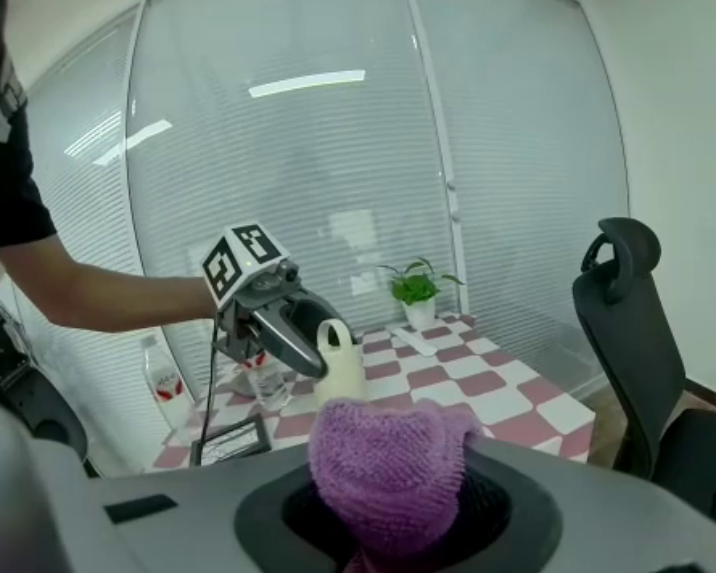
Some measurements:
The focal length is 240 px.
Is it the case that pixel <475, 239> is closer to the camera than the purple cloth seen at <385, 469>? no
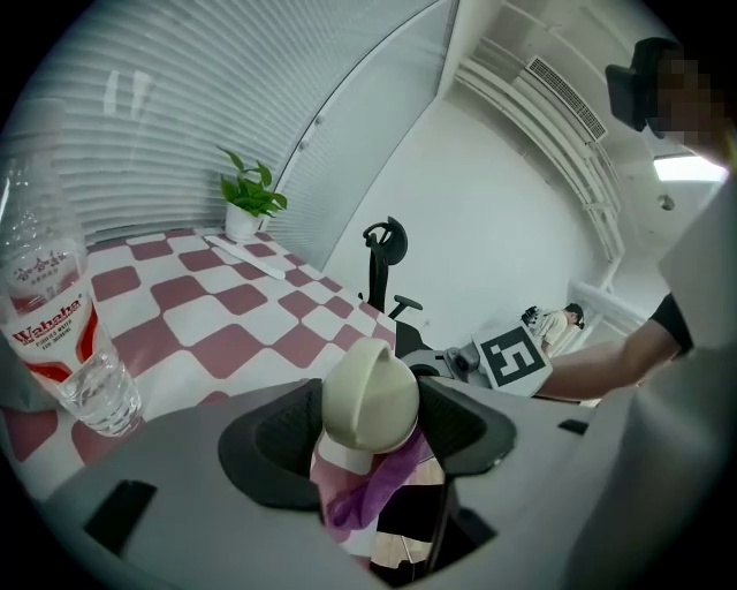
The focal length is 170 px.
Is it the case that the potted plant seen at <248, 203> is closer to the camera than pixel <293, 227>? yes
